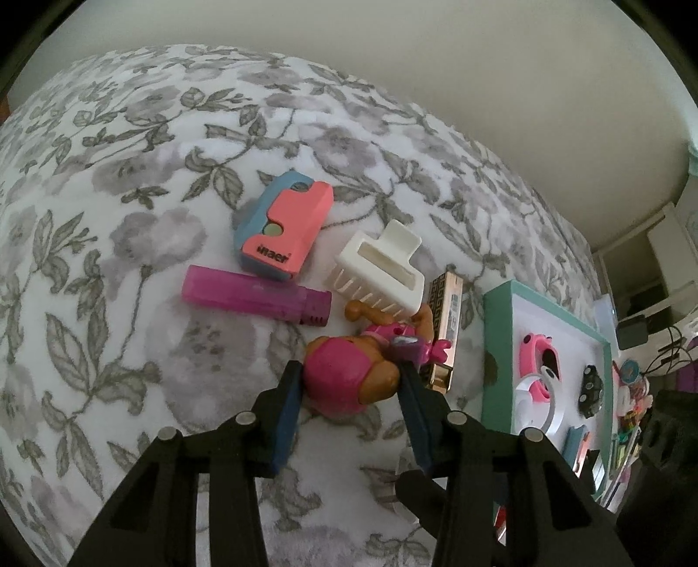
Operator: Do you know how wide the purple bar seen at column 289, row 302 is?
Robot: 0.8 inches
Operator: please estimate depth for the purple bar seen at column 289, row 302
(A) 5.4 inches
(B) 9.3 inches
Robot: (A) 5.4 inches
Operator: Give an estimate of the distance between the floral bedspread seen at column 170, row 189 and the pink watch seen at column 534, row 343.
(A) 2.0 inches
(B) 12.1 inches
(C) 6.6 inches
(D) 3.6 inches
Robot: (B) 12.1 inches
